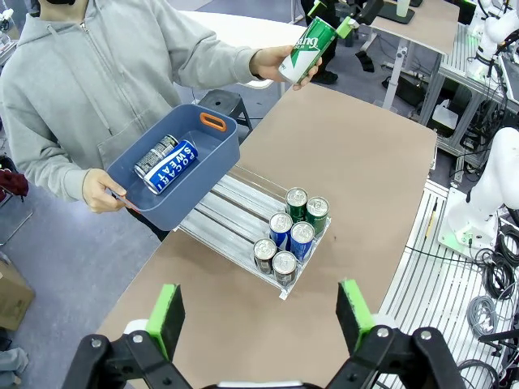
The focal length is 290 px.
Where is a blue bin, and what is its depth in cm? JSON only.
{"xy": [212, 131], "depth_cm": 70.1}
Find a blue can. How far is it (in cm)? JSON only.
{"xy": [163, 174], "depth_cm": 61.1}
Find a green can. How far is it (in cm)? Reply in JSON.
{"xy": [319, 34], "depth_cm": 45.5}
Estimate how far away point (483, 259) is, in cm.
77.5
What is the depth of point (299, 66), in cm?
49.7
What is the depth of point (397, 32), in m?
1.365
